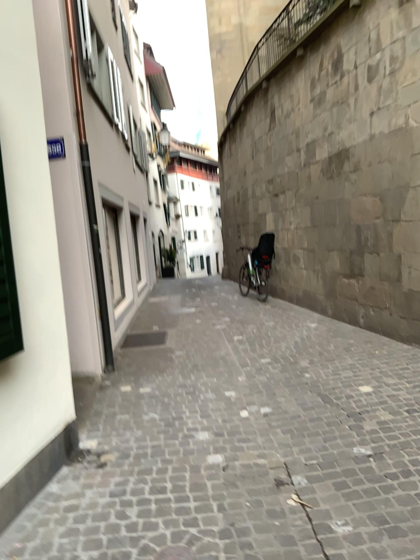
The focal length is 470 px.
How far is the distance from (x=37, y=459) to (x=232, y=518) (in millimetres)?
1221

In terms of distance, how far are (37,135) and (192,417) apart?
237 centimetres

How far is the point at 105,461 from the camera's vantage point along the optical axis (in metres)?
3.11

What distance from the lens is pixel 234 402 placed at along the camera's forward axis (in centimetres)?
406

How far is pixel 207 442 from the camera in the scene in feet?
10.9

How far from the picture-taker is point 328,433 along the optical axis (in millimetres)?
3336

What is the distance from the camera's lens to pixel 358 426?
3.38m

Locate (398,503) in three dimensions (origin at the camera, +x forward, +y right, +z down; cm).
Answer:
(247, 98, 118)

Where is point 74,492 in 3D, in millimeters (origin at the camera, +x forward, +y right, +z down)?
(2752, -800, 1253)

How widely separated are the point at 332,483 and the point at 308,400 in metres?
1.28

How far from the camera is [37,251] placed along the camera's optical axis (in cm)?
297

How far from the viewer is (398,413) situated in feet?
11.5

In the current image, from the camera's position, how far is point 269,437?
3.36 m

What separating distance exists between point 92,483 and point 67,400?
2.11ft

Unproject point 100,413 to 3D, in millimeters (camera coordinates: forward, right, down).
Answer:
(3949, -927, 1136)

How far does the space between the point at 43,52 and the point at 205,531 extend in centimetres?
314

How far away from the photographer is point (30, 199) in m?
2.90
